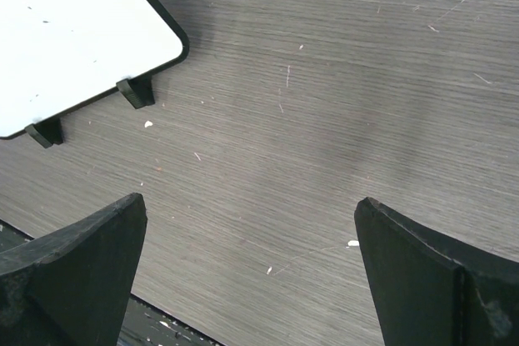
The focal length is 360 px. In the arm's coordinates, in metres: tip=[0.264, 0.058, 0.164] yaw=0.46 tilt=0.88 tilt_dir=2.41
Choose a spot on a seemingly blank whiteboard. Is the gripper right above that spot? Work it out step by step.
Seemingly blank whiteboard: at (37, 27)
Going straight down, the gripper lands at: (330, 169)
Error right in the picture ≈ -0.220 m
Error up in the picture ≈ 0.115 m
Picture right, in the arm's axes = (cos(yaw), sin(yaw)) = (cos(0.46), sin(0.46)) = (0.896, 0.444)
Picture up, in the arm's axes = (-sin(yaw), cos(yaw)) = (-0.444, 0.896)
Move = error right × picture right + error up × picture up = -0.220 × (0.896, 0.444) + 0.115 × (-0.444, 0.896) = (-0.248, 0.005) m
New position = tip + move = (0.264, 0.058) + (-0.248, 0.005) = (0.016, 0.063) m
Length of the move = √((-0.248)² + 0.005²) = 0.248 m
Lined up (within 0.02 m)? 0.248 ≥ 0.02, so no
